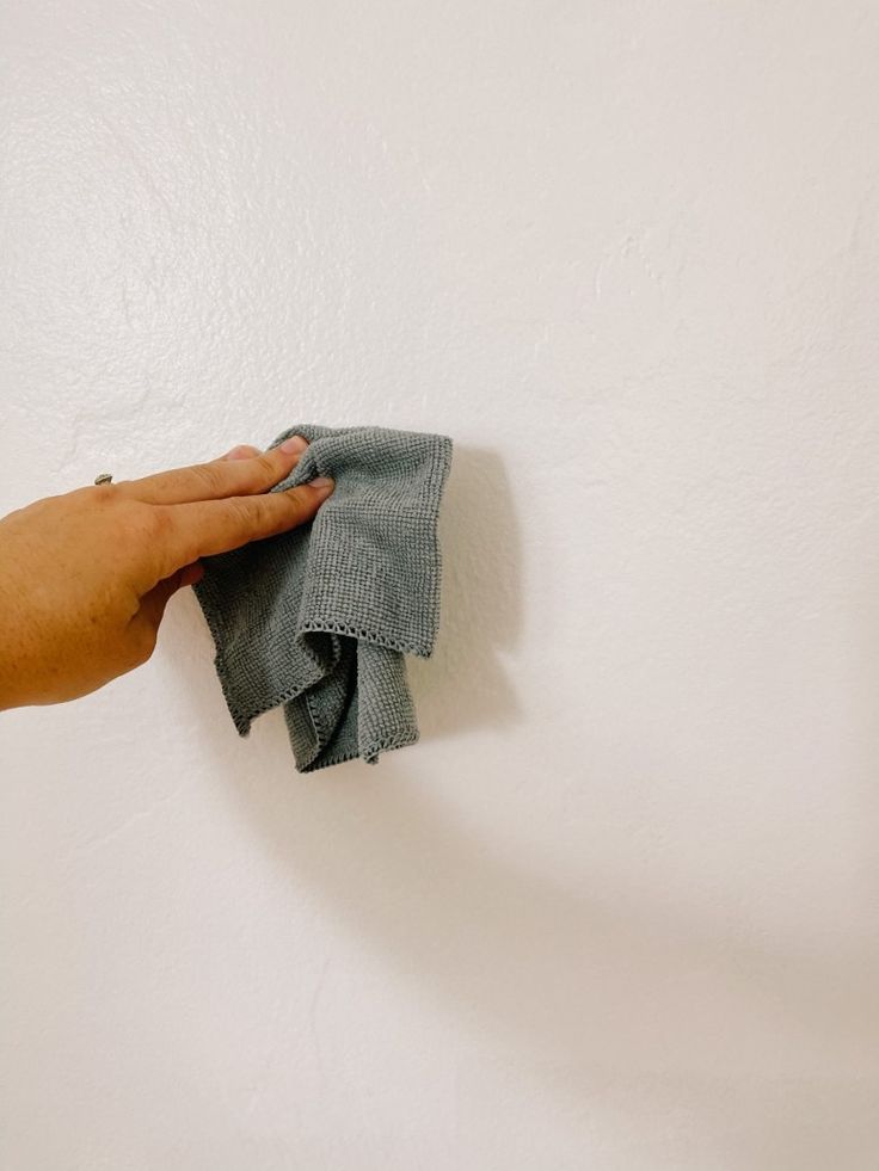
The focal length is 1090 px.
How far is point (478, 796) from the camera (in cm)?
51.0
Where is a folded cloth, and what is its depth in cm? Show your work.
Position in the image: (337, 598)
Opposite edges: (296, 768), (387, 429)
Span in the image = √((387 - 296)² + (768 - 429)²) = 351 px
True span ≈ 14.5 cm
Distance = focal length × true span / span in the image = 1090 × 14.5 / 351 = 45.0 cm
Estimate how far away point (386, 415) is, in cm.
48.5
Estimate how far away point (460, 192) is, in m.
0.471
